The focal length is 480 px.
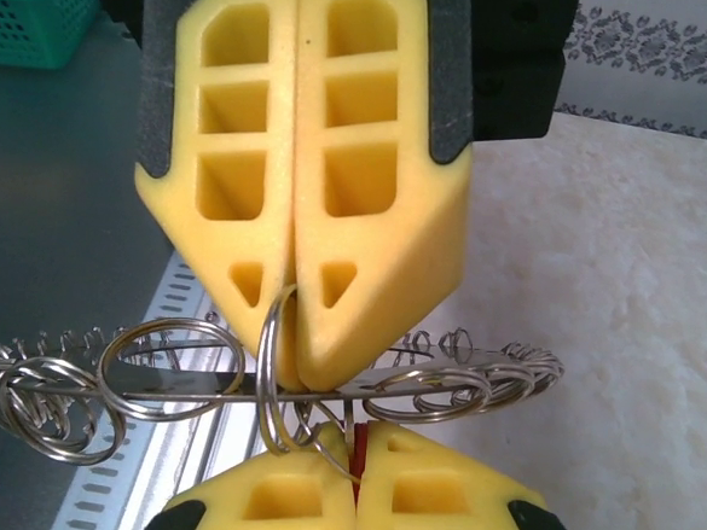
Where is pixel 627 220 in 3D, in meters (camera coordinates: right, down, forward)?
(0.302, -0.049, 0.517)

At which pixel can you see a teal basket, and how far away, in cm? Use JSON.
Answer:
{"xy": [18, 23], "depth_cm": 48.4}

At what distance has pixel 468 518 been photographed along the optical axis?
6.1cm

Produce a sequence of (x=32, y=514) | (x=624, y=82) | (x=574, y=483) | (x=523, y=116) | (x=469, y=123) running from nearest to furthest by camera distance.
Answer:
(x=469, y=123), (x=523, y=116), (x=32, y=514), (x=574, y=483), (x=624, y=82)

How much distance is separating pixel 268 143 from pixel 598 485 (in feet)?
1.290

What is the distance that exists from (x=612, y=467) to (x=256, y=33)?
40.8cm

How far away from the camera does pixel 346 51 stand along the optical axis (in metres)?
0.076

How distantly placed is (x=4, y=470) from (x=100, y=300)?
0.447ft

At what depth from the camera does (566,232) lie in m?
0.497

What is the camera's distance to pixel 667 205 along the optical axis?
1.766 ft

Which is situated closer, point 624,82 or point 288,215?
point 288,215

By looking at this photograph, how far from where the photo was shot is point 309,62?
70 millimetres

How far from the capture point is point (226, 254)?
0.221 ft

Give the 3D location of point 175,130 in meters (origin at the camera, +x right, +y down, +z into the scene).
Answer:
(-0.027, -0.020, 0.071)

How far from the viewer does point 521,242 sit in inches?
19.00

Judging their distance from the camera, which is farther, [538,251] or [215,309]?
[538,251]

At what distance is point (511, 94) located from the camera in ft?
0.382

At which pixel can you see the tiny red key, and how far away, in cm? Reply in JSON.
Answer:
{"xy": [360, 444], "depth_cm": 8.0}

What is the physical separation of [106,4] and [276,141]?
64 millimetres

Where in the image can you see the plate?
(172, 389)
